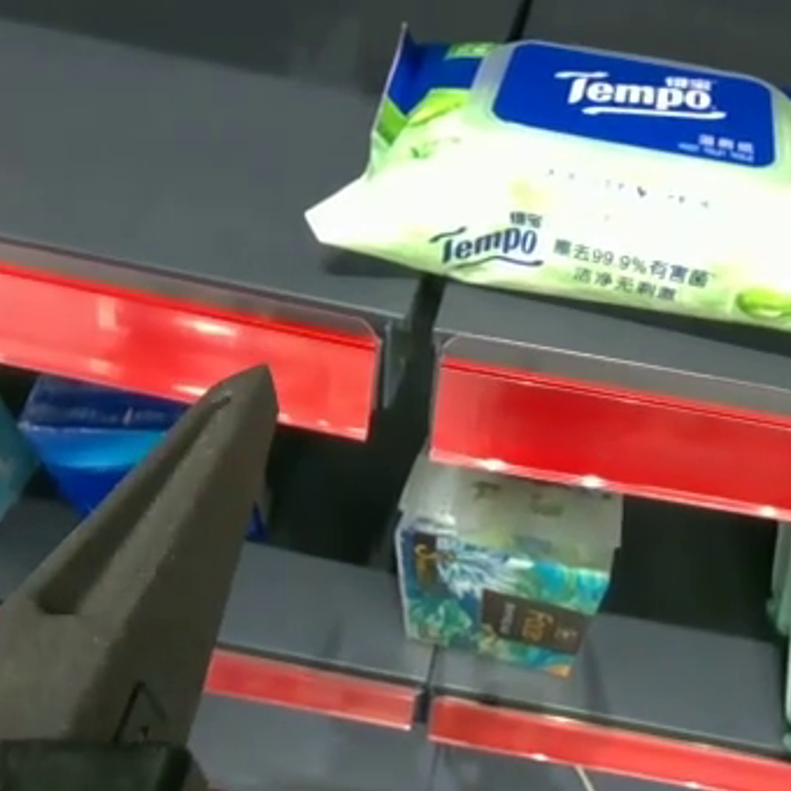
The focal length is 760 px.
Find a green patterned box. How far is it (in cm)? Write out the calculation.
Location: (506, 543)
Opposite edges: (397, 538), (605, 589)
Apparent span = sqrt((605 - 397)^2 + (589 - 538)^2) = 214 px
Physical span ≈ 13.1 cm
Depth = focal length * physical span / apparent span = 760 * 13.1 / 214 = 46.5 cm
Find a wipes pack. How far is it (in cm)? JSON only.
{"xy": [599, 175], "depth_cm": 24.5}
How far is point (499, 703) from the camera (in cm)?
59.5
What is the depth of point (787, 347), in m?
0.277
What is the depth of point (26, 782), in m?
0.060
